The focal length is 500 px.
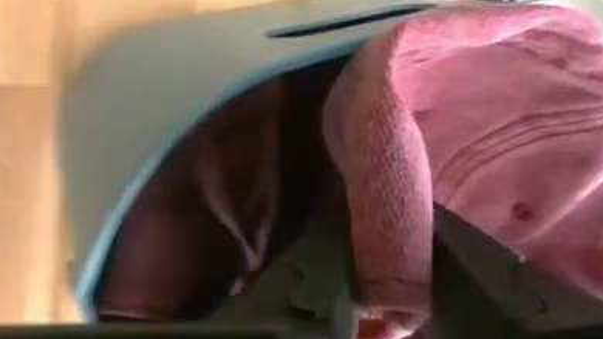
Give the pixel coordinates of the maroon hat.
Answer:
(518, 174)

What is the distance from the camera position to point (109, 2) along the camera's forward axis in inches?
7.30

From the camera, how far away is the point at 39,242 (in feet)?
0.683

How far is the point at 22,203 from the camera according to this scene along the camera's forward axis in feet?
0.652

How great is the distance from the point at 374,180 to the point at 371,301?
0.020m

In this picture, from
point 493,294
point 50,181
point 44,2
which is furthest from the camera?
point 50,181

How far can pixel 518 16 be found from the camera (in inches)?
4.29

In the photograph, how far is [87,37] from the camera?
0.187 m

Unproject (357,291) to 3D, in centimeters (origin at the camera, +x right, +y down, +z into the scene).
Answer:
(0.9, 2.0, 8.2)

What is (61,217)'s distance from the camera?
0.687 feet

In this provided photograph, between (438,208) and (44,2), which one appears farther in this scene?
(44,2)

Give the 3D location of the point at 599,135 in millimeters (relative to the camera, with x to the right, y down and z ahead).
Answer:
(85, -10, 135)

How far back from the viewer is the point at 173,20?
19.7 cm

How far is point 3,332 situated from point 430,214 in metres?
0.067

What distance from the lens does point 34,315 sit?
0.220 meters

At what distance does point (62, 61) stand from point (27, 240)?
0.072 m

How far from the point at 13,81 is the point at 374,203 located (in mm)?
151

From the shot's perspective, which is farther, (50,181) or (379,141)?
(50,181)
